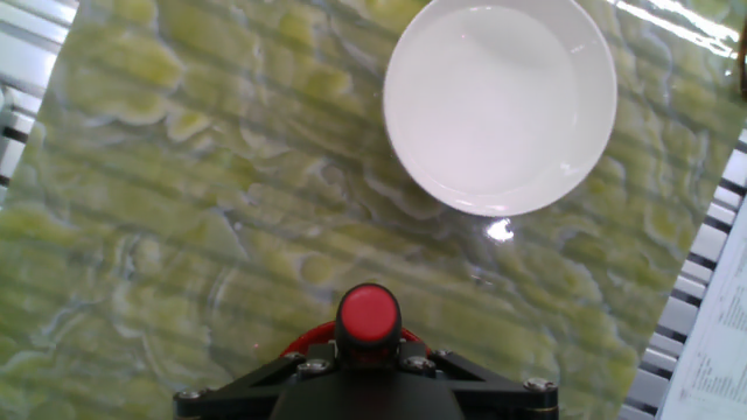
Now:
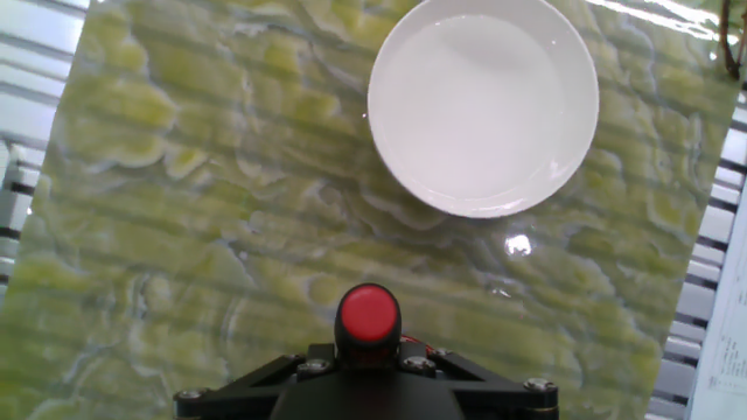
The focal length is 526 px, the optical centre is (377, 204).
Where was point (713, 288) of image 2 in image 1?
[697, 305]
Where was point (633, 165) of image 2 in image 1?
[636, 175]
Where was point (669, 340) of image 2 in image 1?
[647, 350]
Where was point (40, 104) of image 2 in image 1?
[40, 48]
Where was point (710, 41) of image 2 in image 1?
[727, 59]
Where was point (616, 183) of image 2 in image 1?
[617, 192]
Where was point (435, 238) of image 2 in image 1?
[433, 229]
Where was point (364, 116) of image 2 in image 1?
[376, 97]
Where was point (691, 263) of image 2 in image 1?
[679, 278]
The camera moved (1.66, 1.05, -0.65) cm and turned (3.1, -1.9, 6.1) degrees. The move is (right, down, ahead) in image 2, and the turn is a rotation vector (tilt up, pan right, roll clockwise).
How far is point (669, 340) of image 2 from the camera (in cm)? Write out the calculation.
Match in image 1: (647, 350)
Lens distortion: small
Without the rotation = (647, 350) rotated by (-3.1, 1.9, -6.1) degrees = (690, 352)
Parallax in x = 690 - 669 = 21 px
Pixels from centre = 690 - 377 = 313 px
Depth = (focal length · move right - pixels from centre · move ahead) / parallax = (526 · 1.66 - 313 · (-0.65)) / 21 = (873.16 - (-203.45)) / 21 = 1076.61 / 21 = 51.3 cm
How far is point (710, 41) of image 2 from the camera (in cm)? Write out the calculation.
Match in image 1: (727, 59)
Lens distortion: small
Without the rotation = (727, 59) rotated by (-3.1, 1.9, -6.1) degrees = (731, 49)
Parallax in x = 731 - 710 = 21 px
Pixels from centre = 731 - 377 = 354 px
Depth = (focal length · move right - pixels from centre · move ahead) / parallax = (526 · 1.66 - 354 · (-0.65)) / 21 = (873.16 - (-230.1)) / 21 = 1103.26 / 21 = 52.5 cm
